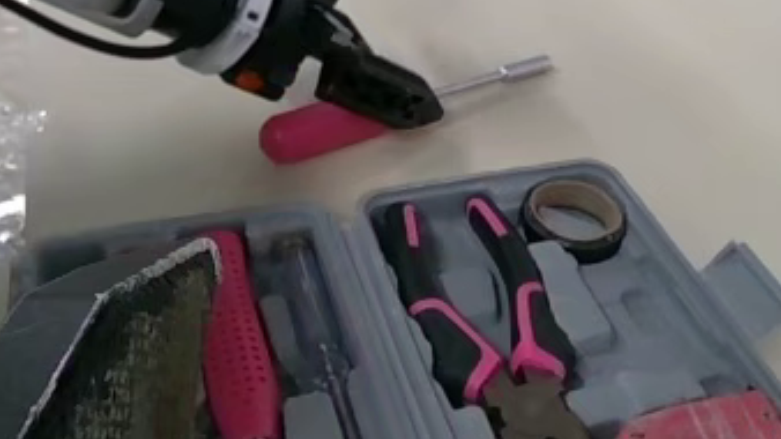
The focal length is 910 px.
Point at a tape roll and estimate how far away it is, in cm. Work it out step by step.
Position in the image: (569, 195)
Edge pixels: (527, 195), (623, 240)
Span in pixels = sqrt((623 - 527)^2 + (240 - 195)^2) = 106 px
Physical span: about 4.4 cm
Distance from the camera = focal length * physical span / span in pixels = 910 * 4.4 / 106 = 37.8 cm
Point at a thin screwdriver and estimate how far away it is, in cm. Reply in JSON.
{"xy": [301, 132], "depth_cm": 41.0}
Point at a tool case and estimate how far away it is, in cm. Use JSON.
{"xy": [662, 329], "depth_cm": 32.6}
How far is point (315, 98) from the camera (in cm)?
45.4
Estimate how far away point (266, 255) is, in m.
0.35
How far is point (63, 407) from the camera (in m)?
0.06
